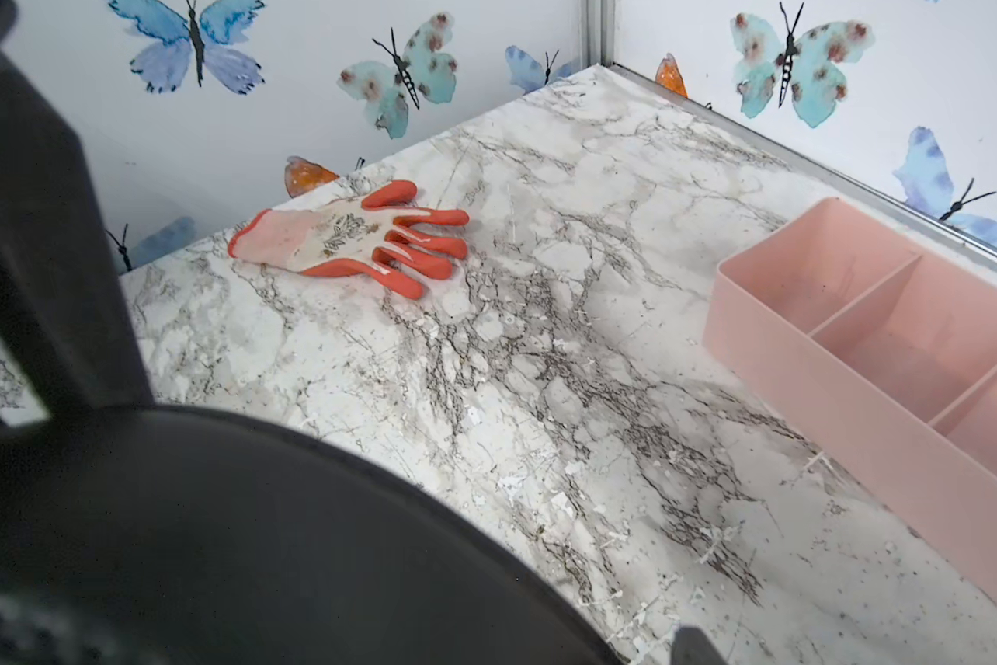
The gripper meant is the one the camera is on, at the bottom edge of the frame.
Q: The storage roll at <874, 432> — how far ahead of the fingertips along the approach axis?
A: 18.1 cm
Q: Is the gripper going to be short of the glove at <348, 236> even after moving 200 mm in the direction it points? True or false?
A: True
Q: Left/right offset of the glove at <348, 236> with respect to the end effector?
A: 17.4 cm to the left
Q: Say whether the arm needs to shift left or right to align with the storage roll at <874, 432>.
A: Right
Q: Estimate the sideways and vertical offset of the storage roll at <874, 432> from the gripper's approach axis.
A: 18.6 cm to the right, 7.2 cm down
